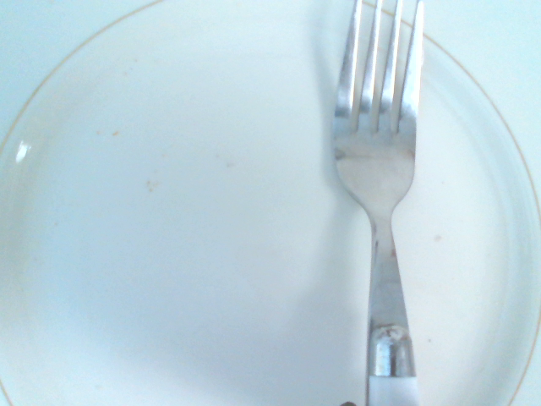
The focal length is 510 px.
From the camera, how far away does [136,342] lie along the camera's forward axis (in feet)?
0.518

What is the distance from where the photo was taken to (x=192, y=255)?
0.532ft

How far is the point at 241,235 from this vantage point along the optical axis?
0.538 ft

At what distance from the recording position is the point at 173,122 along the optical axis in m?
0.166

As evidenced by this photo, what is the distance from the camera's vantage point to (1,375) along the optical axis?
0.503 feet

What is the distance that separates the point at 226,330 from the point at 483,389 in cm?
8.3

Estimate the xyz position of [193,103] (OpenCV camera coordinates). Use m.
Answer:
(-0.025, -0.031, 0.167)

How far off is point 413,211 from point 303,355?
0.058 metres

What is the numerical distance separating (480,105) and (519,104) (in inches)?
0.54

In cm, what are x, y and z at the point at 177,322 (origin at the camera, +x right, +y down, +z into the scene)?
(-2.9, 3.9, 15.9)

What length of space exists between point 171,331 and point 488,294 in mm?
102

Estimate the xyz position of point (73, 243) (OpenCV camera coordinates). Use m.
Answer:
(-0.061, 0.014, 0.160)

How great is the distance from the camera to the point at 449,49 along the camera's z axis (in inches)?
6.83

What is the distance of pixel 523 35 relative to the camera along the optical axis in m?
0.176

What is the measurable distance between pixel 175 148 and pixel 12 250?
59 mm

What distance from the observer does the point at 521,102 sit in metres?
0.173

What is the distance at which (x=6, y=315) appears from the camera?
0.511 feet

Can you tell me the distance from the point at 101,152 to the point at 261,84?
0.056 metres
